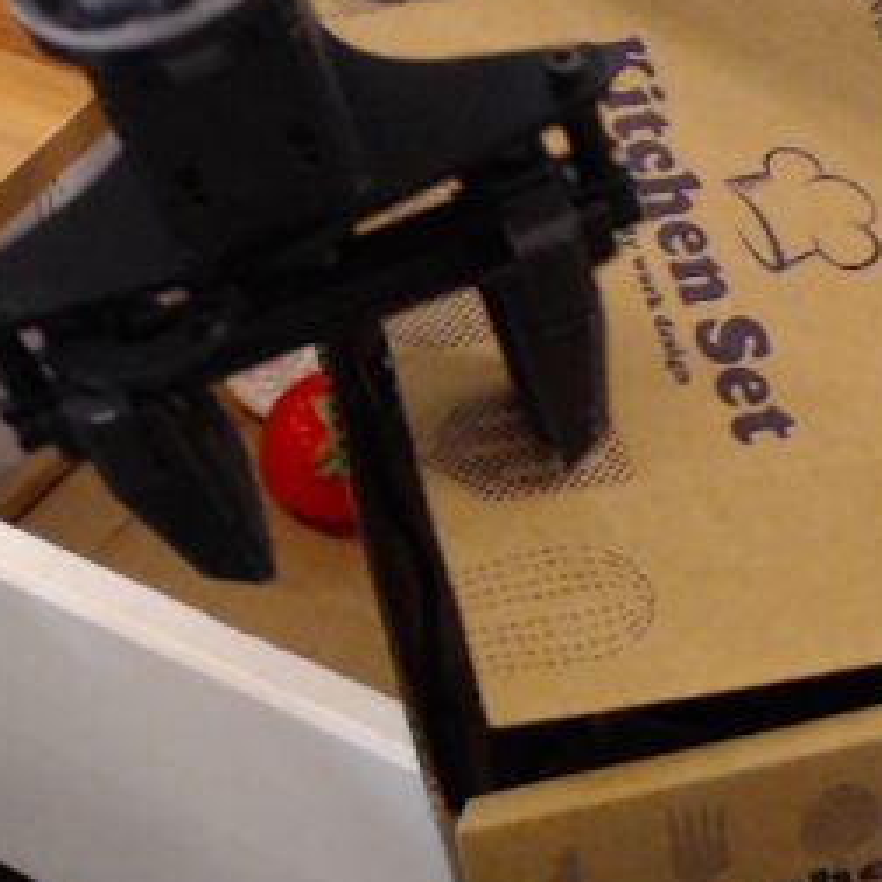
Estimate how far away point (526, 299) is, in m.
0.316
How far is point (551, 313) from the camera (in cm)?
31.9
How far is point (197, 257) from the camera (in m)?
0.299
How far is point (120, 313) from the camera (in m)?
0.325
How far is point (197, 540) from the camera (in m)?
0.337
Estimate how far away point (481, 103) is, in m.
0.308
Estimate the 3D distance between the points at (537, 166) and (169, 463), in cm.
7.1
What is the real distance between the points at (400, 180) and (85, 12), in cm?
5.3
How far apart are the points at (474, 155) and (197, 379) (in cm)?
5.7
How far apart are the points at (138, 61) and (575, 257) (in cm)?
7.6
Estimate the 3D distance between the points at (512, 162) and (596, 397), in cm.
4.2
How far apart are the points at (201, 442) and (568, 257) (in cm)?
6.5
